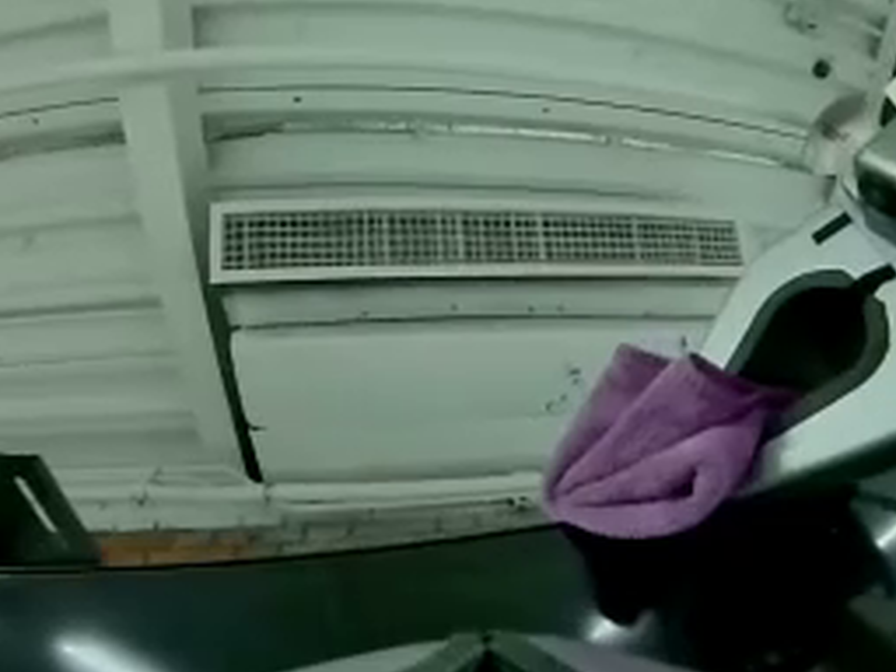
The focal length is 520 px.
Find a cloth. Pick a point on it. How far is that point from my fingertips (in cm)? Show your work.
Where the fingertips would meet: at (505, 614), depth ≈ 11.0 cm
Cloth: at (659, 442), depth ≈ 17.3 cm
Ahead = object depth - fingertip depth = 17.3 - 11.0 = 6.3 cm
Right of the fingertips ≈ 5.7 cm
Down from the fingertips ≈ -2.9 cm
Distance = √(ahead² + right² + down²) = √(6.3² + 5.7² + (-2.9)²) = 9.0 cm
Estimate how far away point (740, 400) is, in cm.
17.0
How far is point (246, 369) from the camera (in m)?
1.123
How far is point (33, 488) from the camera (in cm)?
26.9
